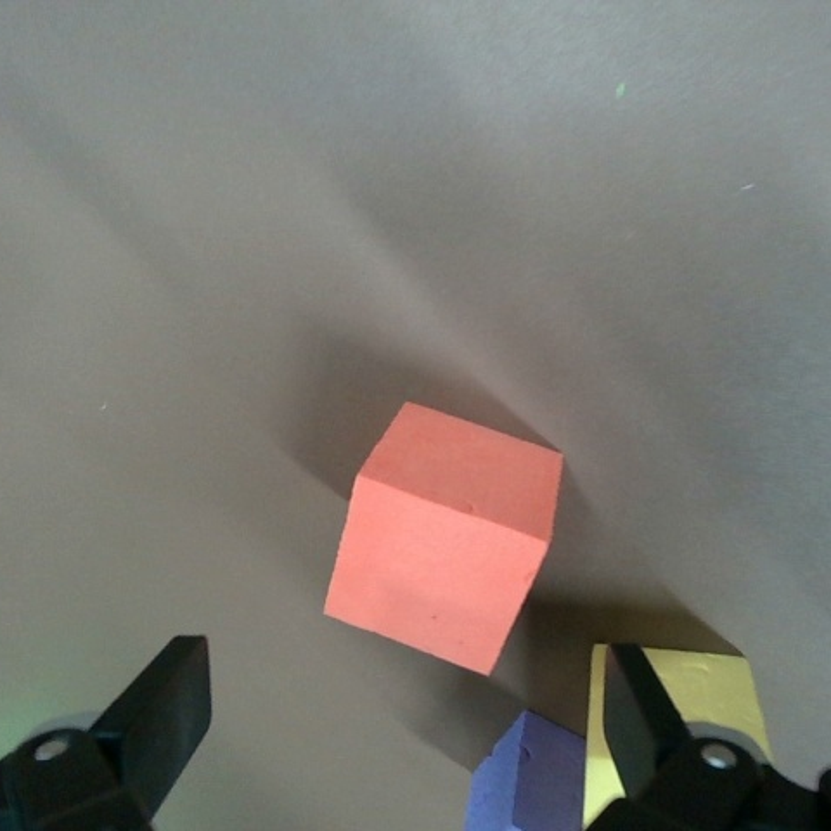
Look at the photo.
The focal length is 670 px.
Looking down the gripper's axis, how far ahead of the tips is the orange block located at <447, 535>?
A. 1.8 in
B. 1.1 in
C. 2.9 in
A
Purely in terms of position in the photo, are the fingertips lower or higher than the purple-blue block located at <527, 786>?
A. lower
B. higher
B
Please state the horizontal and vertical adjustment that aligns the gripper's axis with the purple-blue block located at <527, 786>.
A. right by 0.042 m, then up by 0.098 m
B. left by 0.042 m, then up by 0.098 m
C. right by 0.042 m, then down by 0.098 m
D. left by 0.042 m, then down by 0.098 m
C
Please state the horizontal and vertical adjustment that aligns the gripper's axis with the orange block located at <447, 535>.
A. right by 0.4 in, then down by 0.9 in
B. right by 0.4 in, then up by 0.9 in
B
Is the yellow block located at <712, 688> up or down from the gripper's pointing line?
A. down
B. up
A
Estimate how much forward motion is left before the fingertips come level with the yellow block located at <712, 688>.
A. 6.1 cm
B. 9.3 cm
B
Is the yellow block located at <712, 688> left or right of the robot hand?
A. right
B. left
A
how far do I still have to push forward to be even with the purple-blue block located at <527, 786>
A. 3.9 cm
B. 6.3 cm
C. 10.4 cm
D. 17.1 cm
C
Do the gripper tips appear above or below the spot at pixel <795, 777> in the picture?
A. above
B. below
A
